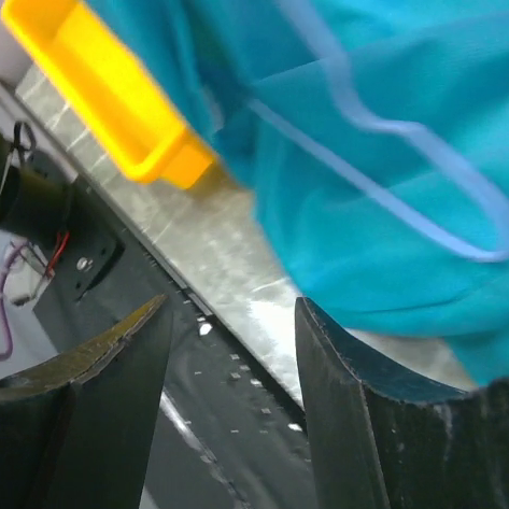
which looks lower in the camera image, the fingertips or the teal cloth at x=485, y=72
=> The fingertips are lower in the camera image.
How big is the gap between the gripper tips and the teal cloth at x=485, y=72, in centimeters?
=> Something like 15.4 centimetres.
